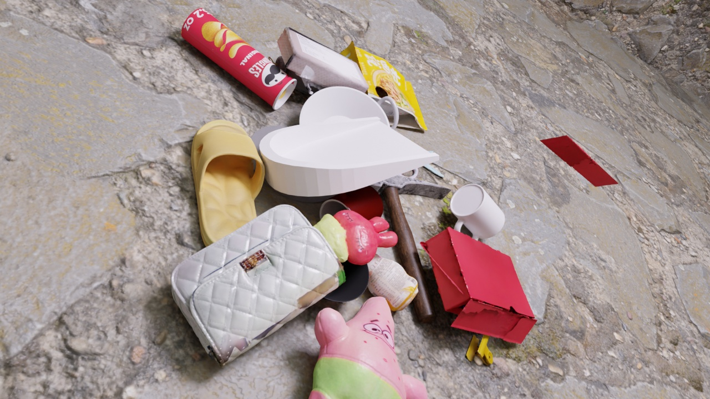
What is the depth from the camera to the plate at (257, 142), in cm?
90.3
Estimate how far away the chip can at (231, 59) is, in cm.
95.5
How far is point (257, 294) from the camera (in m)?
0.605
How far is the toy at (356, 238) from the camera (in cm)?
75.6
